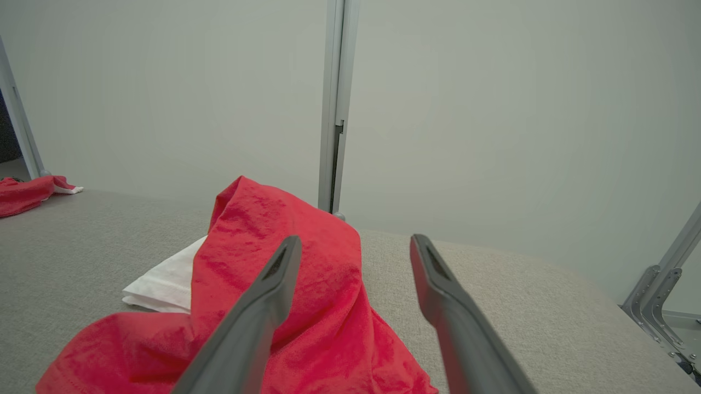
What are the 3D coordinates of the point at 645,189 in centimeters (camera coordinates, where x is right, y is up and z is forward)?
(77.3, 8.2, 66.7)

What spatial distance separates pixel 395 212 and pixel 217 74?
0.608 meters

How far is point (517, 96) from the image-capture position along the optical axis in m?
0.628

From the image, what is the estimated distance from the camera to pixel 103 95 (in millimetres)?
751

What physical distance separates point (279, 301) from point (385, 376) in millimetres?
159

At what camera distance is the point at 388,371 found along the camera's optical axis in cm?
20.3

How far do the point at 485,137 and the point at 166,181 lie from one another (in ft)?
3.099

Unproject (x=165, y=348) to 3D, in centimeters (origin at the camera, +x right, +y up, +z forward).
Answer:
(-11.9, -8.3, 17.0)

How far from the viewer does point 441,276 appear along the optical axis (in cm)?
8.2

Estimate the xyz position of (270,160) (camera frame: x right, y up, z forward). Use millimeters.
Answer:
(-229, 173, 772)

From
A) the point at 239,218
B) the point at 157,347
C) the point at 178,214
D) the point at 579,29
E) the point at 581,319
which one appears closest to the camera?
the point at 157,347

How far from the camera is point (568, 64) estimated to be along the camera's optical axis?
587 mm

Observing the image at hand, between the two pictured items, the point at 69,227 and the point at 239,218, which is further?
the point at 69,227

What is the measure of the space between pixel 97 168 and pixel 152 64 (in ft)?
1.388

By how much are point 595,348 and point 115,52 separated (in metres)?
1.155

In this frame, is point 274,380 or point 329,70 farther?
point 329,70

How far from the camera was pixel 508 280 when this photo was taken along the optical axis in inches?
14.64

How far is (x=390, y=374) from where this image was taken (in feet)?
0.662

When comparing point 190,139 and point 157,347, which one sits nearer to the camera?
point 157,347

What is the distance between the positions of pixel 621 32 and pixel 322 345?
0.864 m

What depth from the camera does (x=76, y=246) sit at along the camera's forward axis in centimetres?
32.3

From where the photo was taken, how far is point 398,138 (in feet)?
2.314

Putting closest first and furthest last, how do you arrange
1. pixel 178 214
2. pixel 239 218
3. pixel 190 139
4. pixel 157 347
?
pixel 157 347, pixel 239 218, pixel 178 214, pixel 190 139
